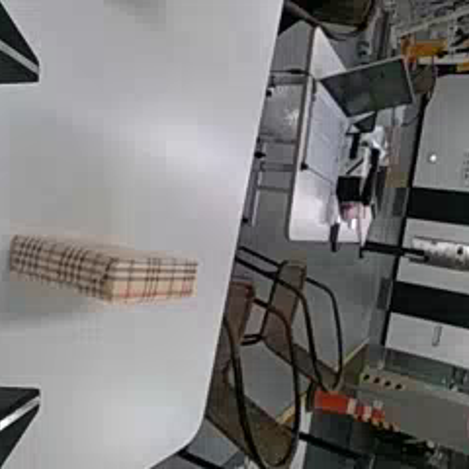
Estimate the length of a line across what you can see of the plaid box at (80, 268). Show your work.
True span ≈ 14.5 cm
Edge pixels: (10, 256), (196, 288)
Span in the image = √((196 - 10)² + (288 - 256)²) = 189 px
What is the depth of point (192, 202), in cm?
52.8
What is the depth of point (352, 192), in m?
1.52
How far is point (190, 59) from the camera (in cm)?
47.9
